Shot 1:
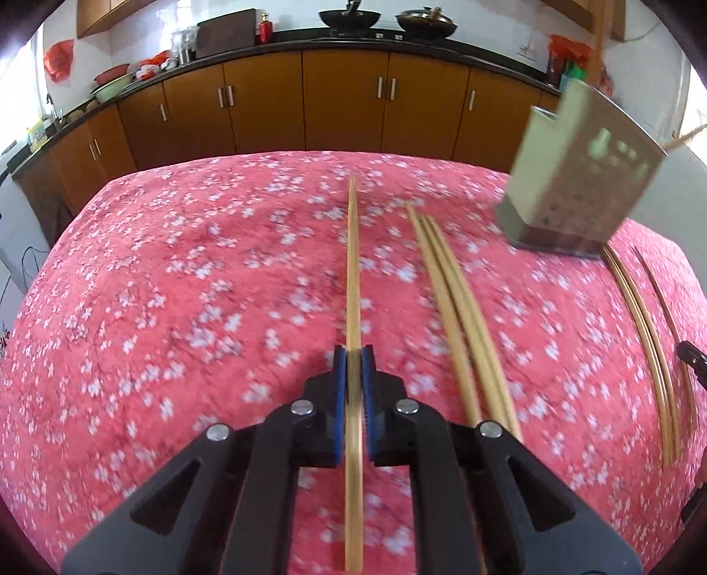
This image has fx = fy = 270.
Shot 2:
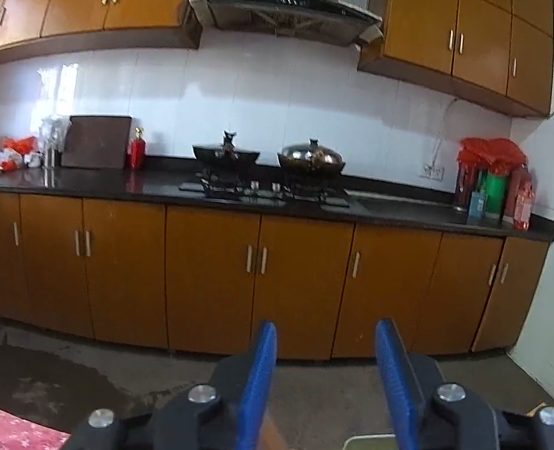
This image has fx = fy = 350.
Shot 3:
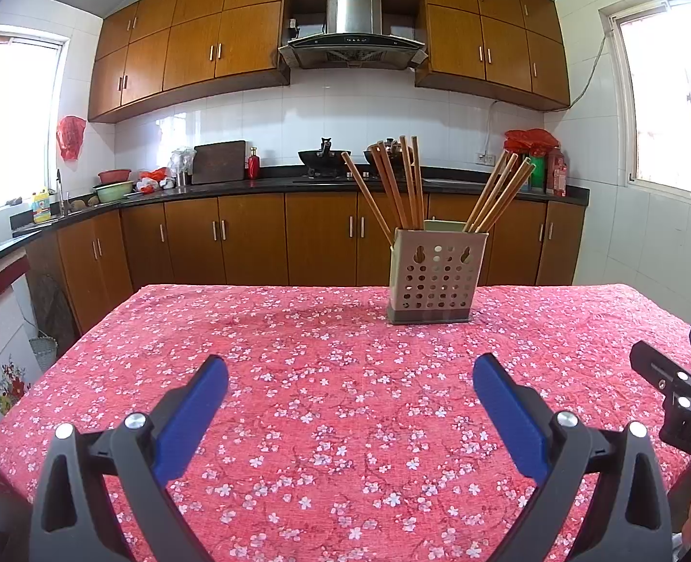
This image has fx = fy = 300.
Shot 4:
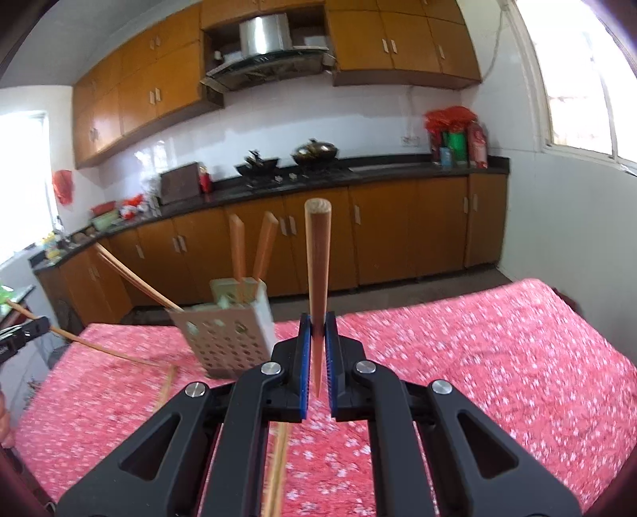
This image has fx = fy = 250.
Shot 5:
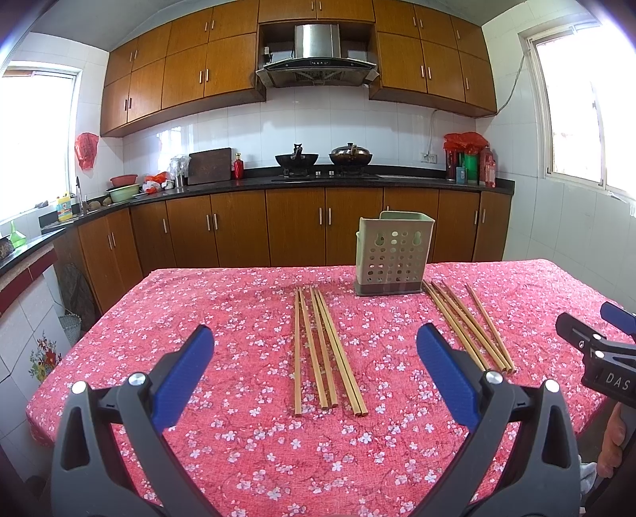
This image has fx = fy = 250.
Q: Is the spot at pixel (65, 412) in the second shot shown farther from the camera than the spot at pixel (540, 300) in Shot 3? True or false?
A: True
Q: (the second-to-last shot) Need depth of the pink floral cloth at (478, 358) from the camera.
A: Approximately 29.9 cm
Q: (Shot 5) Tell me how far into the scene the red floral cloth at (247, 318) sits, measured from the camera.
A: Approximately 37.5 cm
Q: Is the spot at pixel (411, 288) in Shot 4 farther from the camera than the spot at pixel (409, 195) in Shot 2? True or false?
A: False
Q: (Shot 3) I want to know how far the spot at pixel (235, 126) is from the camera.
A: Approximately 187.0 cm
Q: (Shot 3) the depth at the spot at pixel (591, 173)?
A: Approximately 138.4 cm
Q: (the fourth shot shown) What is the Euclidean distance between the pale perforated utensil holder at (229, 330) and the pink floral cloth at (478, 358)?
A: Approximately 36.8 cm
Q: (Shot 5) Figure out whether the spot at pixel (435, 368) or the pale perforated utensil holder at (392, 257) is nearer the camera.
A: The spot at pixel (435, 368)
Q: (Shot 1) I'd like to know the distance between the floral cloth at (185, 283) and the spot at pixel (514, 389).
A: Approximately 20.7 cm
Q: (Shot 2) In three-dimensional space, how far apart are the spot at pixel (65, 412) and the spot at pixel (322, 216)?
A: Approximately 133.7 cm
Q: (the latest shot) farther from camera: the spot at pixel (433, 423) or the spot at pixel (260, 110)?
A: The spot at pixel (260, 110)
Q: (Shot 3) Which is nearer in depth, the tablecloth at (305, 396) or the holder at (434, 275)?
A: The tablecloth
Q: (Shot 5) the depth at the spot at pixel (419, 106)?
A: Approximately 177.7 cm
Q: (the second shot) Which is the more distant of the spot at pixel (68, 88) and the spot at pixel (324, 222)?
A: The spot at pixel (68, 88)
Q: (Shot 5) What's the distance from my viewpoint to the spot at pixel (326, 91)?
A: Approximately 174.9 cm
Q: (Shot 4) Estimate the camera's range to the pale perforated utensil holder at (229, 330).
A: Approximately 29.4 cm
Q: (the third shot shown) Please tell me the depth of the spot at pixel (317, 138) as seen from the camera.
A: Approximately 191.3 cm
